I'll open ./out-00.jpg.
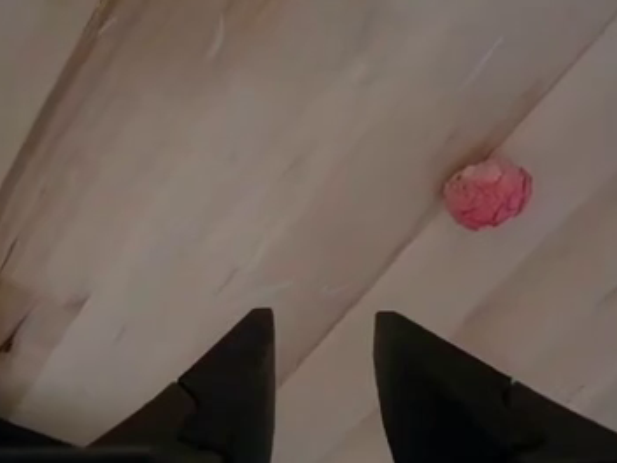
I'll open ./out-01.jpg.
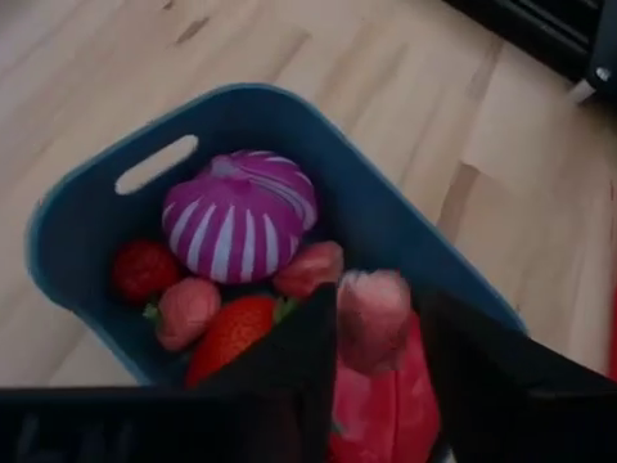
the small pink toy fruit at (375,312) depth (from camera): 10.0 cm
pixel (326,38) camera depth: 25.1 cm
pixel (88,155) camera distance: 19.4 cm
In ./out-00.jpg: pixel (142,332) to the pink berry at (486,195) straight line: 14.0 cm
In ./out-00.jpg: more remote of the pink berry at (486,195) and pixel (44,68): The pink berry at (486,195)
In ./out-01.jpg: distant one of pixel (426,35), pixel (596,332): Pixel (426,35)
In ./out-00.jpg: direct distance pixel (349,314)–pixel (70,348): 11.4 cm
